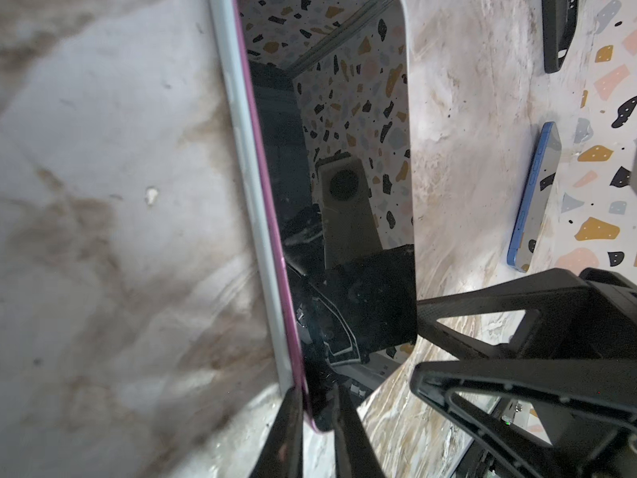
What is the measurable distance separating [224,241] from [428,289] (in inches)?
5.56

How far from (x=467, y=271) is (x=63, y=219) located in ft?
0.778

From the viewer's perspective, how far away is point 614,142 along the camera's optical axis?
0.444 meters

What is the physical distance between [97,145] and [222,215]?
0.032 meters

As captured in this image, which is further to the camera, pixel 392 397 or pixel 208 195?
pixel 392 397

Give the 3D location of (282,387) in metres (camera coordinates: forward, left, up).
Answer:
(0.102, 0.014, -0.054)

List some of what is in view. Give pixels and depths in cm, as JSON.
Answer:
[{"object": "blue-edged phone", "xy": [534, 194], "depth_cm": 28.3}]

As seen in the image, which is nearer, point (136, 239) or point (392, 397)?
point (136, 239)

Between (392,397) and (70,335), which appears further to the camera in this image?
(392,397)

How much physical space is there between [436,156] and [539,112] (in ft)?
0.700

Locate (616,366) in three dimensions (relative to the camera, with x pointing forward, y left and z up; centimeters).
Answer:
(8.7, -9.9, -3.9)

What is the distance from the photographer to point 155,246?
2.79 inches

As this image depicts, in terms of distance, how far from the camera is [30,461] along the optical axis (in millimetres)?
60

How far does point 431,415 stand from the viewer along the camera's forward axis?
0.210 m

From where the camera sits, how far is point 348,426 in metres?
0.071

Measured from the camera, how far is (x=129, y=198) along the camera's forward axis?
0.217ft

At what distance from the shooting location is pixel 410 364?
0.173m

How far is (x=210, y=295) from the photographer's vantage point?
0.082 metres
